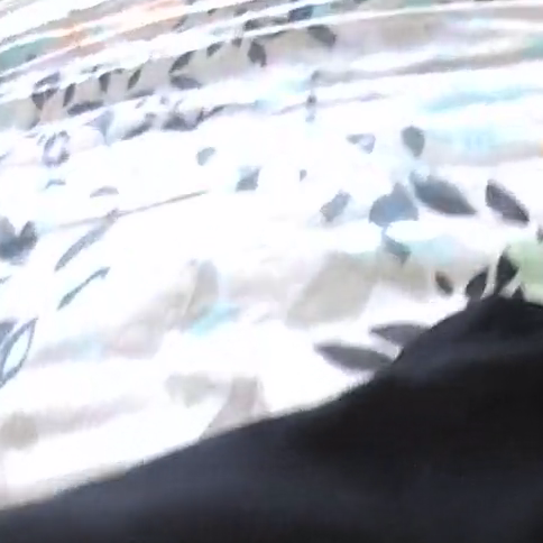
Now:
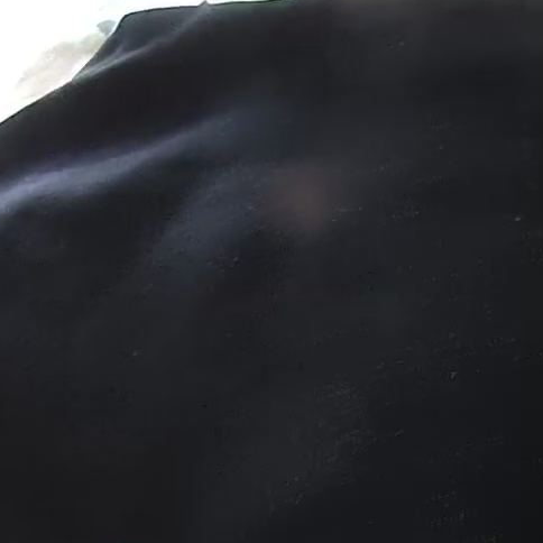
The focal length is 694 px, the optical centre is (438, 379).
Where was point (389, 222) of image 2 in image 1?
out of view
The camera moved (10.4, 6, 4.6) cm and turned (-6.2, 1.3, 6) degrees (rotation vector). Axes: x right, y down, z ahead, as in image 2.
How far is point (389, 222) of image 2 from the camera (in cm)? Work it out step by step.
Match in image 1: out of view, so can't triangulate
Estimated depth ≈ 13.9 cm
